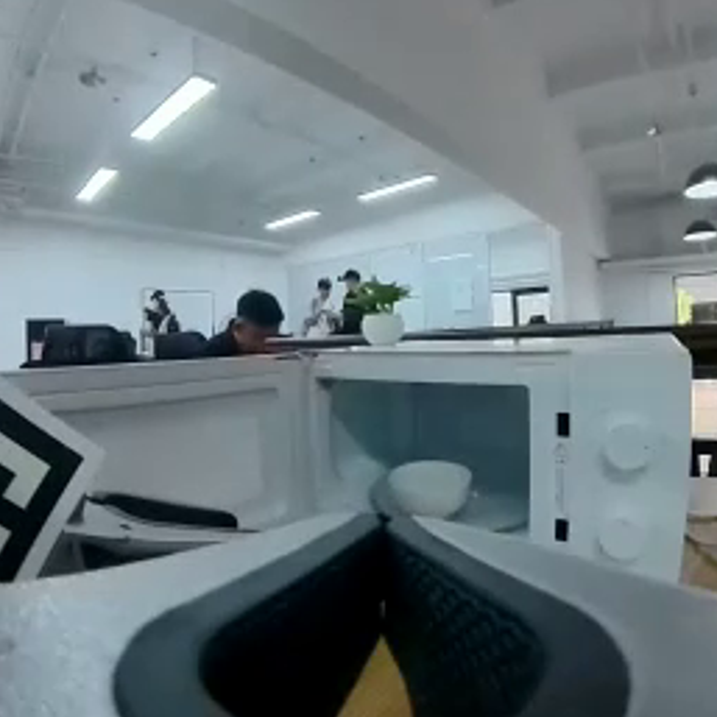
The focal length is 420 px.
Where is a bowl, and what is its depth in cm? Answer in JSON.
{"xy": [428, 486], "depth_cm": 48.7}
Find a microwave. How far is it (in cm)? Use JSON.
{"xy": [570, 433], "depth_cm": 36.3}
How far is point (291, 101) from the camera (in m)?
4.16
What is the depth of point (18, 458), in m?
0.11
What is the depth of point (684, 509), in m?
0.28
